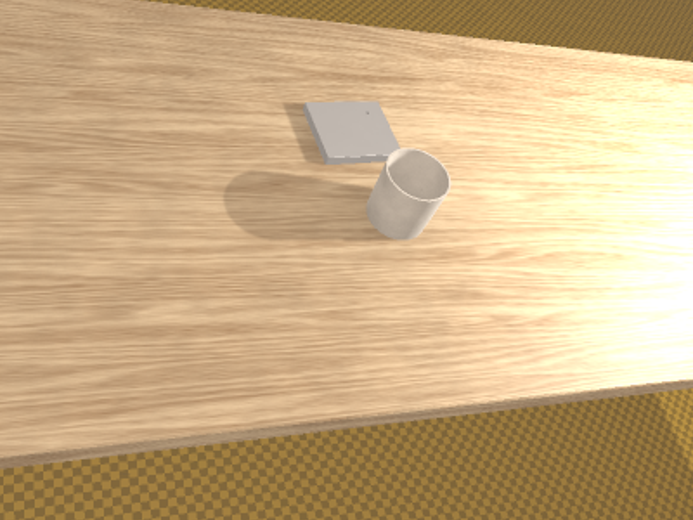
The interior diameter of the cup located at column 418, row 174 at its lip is 7.9 cm.
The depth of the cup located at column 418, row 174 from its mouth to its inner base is 7.8 cm.
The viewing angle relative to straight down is 40 deg.
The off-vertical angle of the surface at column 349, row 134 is 90 deg.
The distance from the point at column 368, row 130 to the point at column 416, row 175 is 10.9 cm.
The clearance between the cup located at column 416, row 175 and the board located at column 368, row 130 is 4.8 cm.
